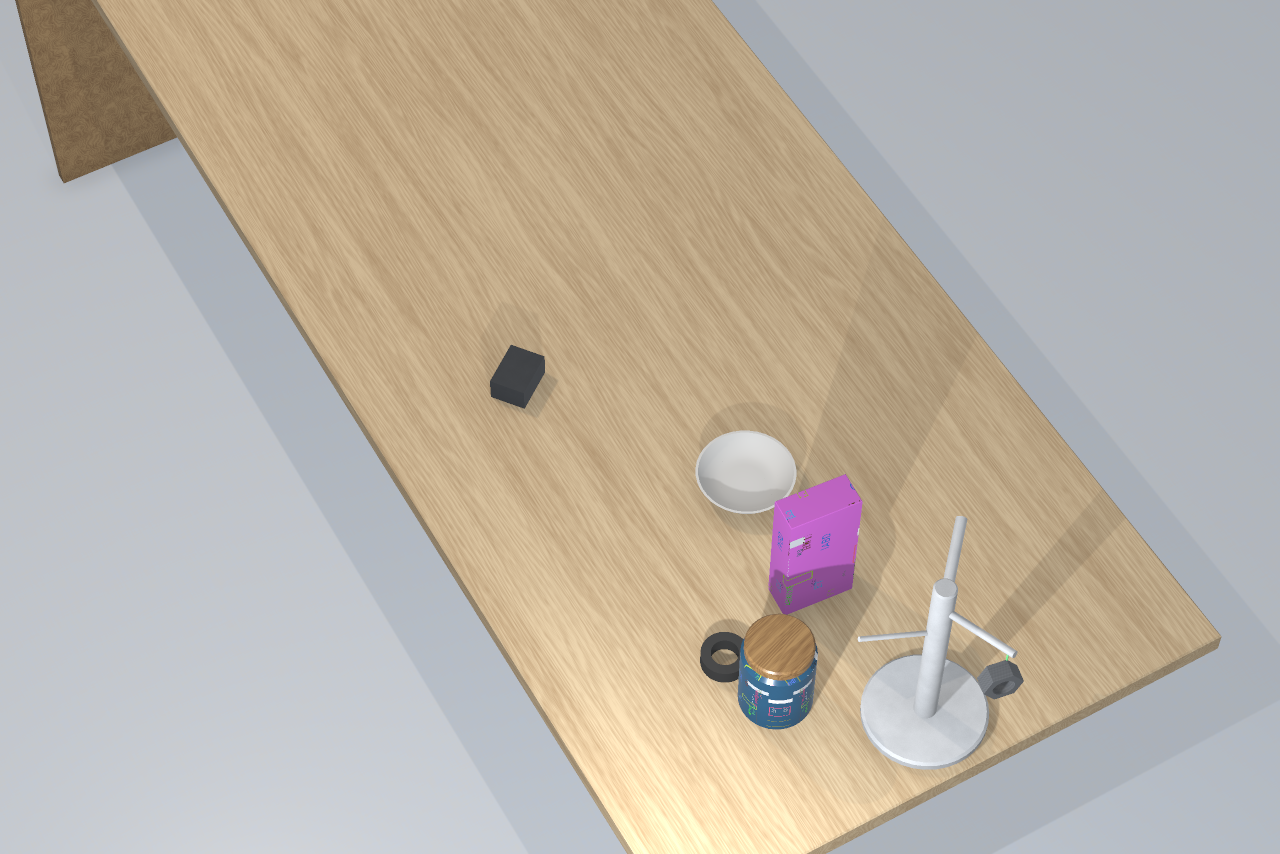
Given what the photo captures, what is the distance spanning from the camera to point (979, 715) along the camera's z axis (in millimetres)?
3141

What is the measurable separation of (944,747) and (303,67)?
128.0 cm

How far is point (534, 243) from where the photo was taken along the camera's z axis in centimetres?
354.6

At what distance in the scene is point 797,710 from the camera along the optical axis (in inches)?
122.71

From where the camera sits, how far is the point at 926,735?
10.256 feet

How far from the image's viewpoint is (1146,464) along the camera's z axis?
170.57 inches

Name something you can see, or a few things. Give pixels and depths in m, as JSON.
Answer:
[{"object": "block", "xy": [517, 376], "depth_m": 3.386}, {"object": "box", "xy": [814, 544], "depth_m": 3.133}]

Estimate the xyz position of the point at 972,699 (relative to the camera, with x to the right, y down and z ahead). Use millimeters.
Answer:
(370, 303, 3153)

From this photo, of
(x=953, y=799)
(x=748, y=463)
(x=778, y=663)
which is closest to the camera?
(x=778, y=663)

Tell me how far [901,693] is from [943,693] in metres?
0.047

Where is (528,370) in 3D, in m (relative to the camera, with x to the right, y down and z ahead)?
(-0.133, -0.068, 3.392)

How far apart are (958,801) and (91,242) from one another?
1.673 metres

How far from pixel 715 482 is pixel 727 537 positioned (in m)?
0.075

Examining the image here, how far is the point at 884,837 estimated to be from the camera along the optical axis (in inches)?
156.06

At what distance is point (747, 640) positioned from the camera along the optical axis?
3.072 m

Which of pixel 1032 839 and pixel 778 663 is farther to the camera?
pixel 1032 839

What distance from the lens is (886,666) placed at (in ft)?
10.422

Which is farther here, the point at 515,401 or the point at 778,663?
the point at 515,401
